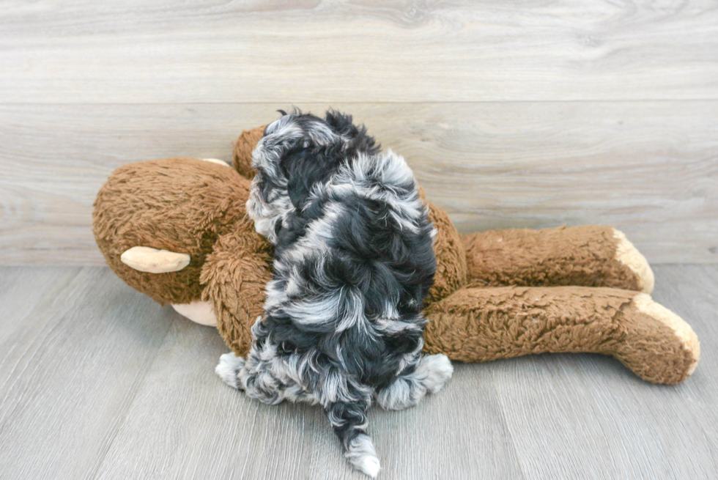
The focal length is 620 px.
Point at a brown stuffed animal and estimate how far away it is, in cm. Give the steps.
Pixel: (467, 294)
Edge pixels: (93, 220), (691, 330)
Span in the image = √((691 - 93)² + (330 - 220)²) = 608 px
Actual span ≈ 50.0 cm
Distance = focal length × actual span / span in the image = 620 × 50.0 / 608 = 51.0 cm
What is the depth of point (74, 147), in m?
0.604
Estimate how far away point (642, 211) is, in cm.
63.0
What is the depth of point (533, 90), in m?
0.574
